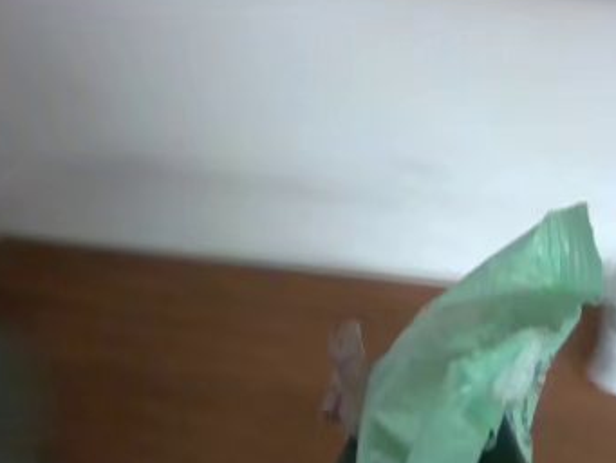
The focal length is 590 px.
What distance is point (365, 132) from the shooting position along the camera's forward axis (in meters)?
0.55

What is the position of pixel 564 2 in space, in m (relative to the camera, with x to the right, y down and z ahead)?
(0.195, -0.175, 0.424)

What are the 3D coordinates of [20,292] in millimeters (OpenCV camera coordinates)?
(-301, 65, 686)

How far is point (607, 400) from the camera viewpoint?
22.36 inches

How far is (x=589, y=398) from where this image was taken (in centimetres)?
57.1

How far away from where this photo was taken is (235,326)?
649 mm

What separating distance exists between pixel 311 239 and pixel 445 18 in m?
0.30

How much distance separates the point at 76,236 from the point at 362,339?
0.35 m

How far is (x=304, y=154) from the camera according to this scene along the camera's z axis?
58.2cm

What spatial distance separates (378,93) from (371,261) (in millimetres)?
229

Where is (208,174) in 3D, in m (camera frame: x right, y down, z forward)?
(-0.097, -0.057, 0.625)

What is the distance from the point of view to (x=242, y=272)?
69.8 centimetres

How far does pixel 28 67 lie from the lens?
56.6 cm

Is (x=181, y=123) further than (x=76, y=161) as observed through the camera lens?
No

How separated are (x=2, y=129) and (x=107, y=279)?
18.1 cm

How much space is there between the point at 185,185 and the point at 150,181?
3.5 cm

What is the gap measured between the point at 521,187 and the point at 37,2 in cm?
44.9

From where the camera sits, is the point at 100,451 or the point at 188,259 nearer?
the point at 100,451

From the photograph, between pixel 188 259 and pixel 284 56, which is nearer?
pixel 284 56

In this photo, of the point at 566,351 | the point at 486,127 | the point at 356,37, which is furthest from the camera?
the point at 566,351

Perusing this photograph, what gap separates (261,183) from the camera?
621mm

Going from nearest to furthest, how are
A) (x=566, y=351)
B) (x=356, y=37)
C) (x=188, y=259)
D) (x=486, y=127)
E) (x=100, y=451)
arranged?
1. (x=356, y=37)
2. (x=486, y=127)
3. (x=100, y=451)
4. (x=566, y=351)
5. (x=188, y=259)

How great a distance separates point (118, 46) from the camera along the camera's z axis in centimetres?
53.2
